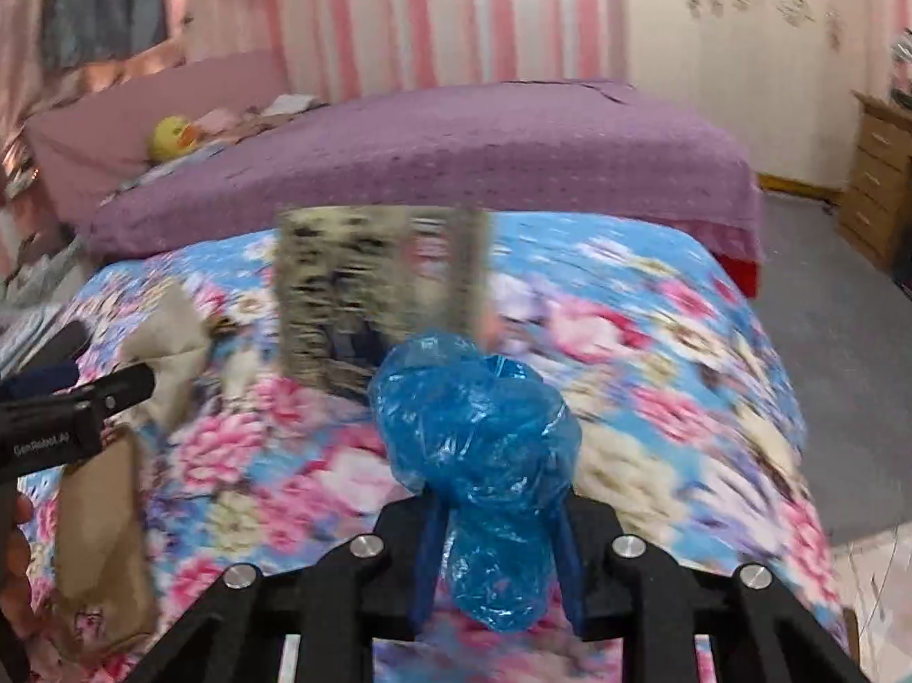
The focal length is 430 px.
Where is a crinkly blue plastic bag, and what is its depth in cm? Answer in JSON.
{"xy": [468, 424], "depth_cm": 10.0}
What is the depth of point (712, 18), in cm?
142.6
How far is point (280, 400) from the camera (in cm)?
21.2
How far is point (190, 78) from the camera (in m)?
1.472
